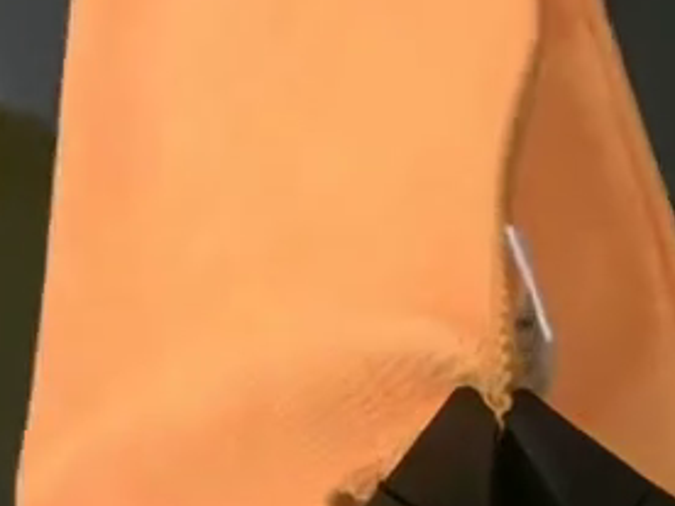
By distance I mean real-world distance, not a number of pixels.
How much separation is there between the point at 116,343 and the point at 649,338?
15.4 centimetres

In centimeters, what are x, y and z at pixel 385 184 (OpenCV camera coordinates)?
(1.3, -1.8, 21.0)

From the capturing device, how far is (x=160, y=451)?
8.32 inches

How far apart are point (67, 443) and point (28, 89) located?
175 mm

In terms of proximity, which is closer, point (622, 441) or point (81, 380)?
point (622, 441)

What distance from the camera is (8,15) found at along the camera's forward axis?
382 mm

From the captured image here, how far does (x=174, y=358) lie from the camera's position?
0.747 ft

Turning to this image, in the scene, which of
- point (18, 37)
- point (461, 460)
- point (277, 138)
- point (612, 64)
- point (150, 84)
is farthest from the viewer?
point (18, 37)

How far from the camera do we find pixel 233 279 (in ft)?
0.750

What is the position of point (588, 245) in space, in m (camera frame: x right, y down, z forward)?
(0.059, -0.002, 0.181)

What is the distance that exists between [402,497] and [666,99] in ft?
0.521

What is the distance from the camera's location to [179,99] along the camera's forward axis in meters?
0.278

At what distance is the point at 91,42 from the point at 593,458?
28.2 cm

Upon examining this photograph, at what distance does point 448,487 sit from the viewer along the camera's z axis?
0.073 meters

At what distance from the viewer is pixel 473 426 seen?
0.089 m

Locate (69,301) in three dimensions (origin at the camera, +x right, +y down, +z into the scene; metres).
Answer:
(-0.085, 0.016, 0.263)

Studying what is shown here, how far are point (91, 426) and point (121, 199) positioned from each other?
78 millimetres

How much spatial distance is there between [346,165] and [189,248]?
5.7 centimetres

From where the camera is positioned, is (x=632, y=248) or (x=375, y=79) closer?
(x=632, y=248)

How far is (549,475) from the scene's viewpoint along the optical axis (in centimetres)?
7.5

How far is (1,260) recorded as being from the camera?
1.029 feet

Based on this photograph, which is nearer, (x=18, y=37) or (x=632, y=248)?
(x=632, y=248)

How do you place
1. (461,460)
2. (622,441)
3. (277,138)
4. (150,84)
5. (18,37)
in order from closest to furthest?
1. (461,460)
2. (622,441)
3. (277,138)
4. (150,84)
5. (18,37)
